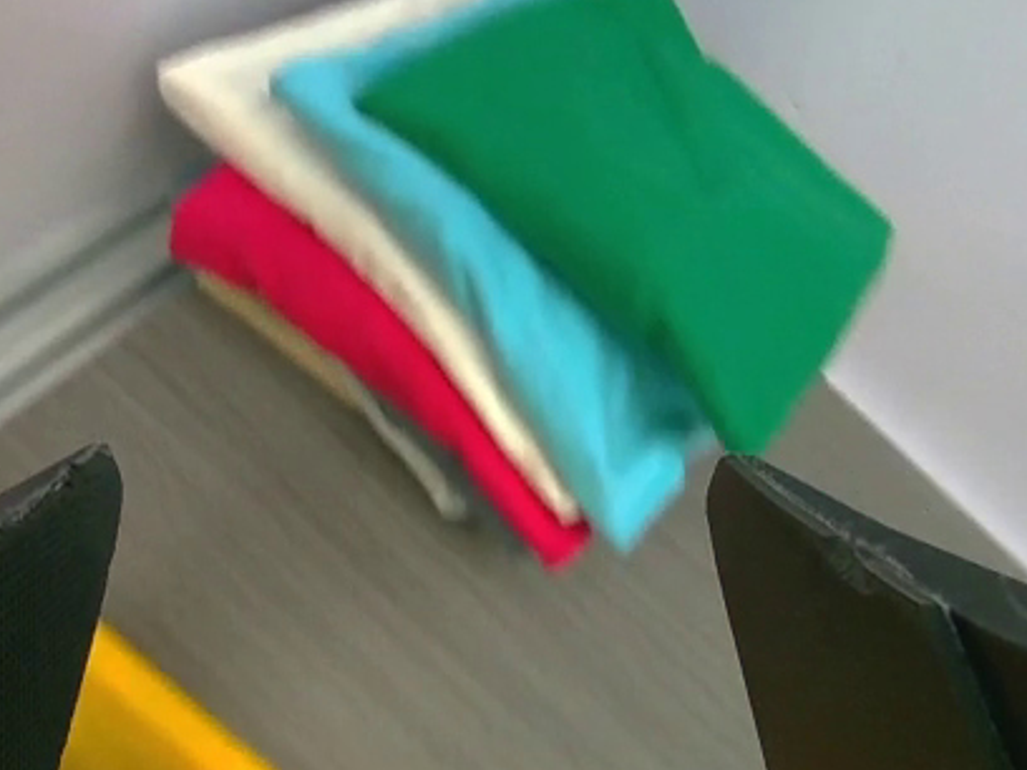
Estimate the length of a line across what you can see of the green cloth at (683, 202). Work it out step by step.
Actual size ≈ 19.5 cm
Endpoints: (486, 21), (835, 341)
Size in pixels = √((835 - 486)² + (341 - 21)²) = 473 px
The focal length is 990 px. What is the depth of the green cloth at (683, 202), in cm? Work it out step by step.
Depth = focal length × actual size / size in pixels = 990 × 19.5 / 473 = 40.8 cm
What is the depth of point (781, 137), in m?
0.464
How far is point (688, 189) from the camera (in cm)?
39.7
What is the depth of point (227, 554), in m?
0.403
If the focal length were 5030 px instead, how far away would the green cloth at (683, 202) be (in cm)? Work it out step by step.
Depth = focal length × actual size / size in pixels = 5030 × 19.5 / 473 = 207.4 cm
